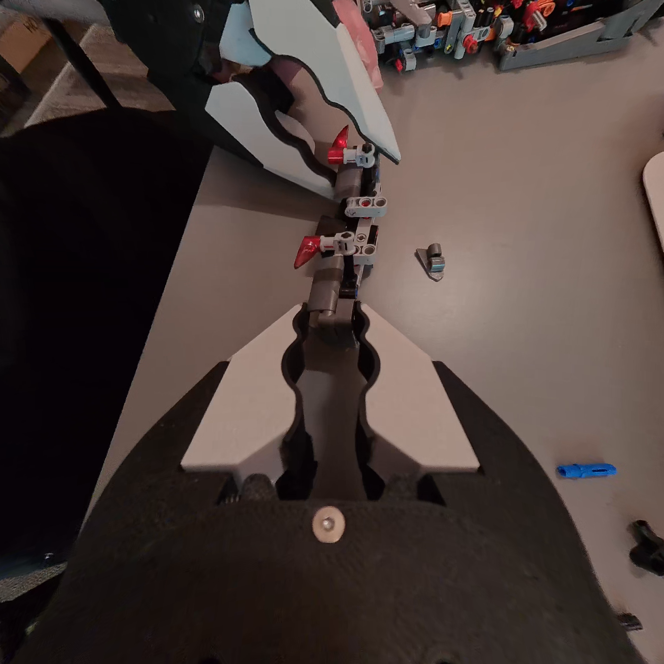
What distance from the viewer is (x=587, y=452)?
0.139 metres

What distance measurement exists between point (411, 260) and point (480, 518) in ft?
0.488

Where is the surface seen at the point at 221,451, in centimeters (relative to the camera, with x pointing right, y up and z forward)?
(-2.6, -2.8, 6.5)

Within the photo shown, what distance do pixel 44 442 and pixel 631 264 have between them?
0.394m

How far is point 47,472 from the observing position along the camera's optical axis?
0.197m

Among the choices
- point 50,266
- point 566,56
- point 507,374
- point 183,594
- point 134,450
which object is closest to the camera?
point 183,594

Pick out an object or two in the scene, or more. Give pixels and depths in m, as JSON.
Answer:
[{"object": "blue pin", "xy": [586, 470], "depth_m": 0.132}, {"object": "assembly", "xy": [325, 287], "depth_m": 0.138}, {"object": "large lego build", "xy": [503, 32], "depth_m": 0.212}]

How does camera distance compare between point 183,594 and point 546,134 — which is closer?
point 183,594

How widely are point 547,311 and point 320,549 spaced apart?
0.179 metres

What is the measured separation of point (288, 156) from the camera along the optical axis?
0.165 m

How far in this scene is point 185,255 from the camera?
0.603 feet

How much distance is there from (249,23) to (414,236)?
0.139m

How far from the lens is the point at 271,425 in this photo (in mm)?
72

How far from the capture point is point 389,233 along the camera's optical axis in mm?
183

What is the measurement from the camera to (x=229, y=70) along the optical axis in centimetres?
16.7

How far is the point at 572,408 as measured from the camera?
14.6 cm

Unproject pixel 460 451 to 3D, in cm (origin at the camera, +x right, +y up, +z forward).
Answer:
(3.0, -2.8, 6.6)

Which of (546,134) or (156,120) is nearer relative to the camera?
(546,134)
